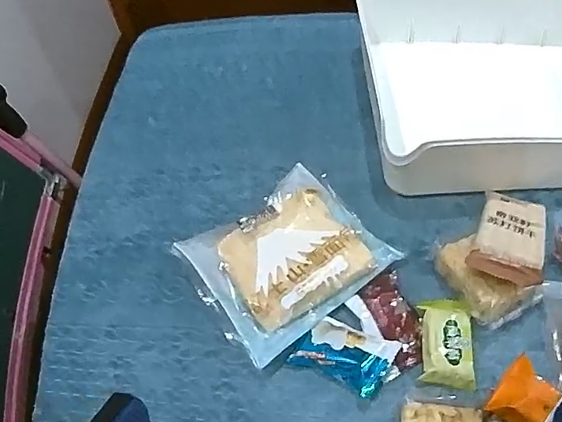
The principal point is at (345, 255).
1. Give the position of the nut packet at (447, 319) in the camera frame (x right, y down, z forward), in inches.
(3.2, 1.8, 14.6)
